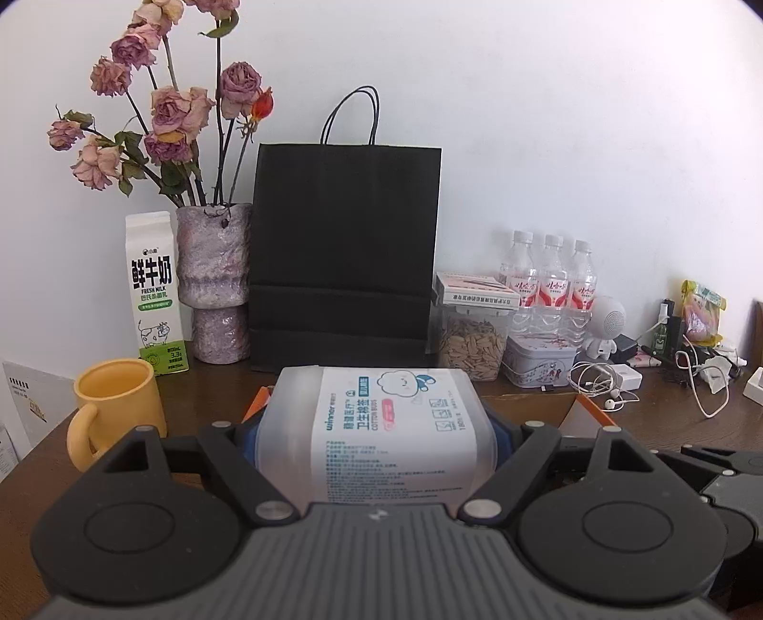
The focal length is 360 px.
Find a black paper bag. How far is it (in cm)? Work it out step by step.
Position in the image: (346, 258)
Edge pixels: (251, 224), (435, 235)
Span in pixels = √((435 − 251)² + (235 − 224)²) = 184 px
Real span ≈ 25.0 cm
Depth = focal length × real span ÷ span in pixels = 360 × 25.0 ÷ 184 = 48.9 cm
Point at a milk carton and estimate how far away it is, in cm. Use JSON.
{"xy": [155, 296], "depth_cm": 42.2}
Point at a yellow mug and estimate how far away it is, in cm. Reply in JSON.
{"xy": [115, 410], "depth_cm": 25.6}
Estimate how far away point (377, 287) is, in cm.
48.0
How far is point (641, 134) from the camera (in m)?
0.512
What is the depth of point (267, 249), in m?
0.466
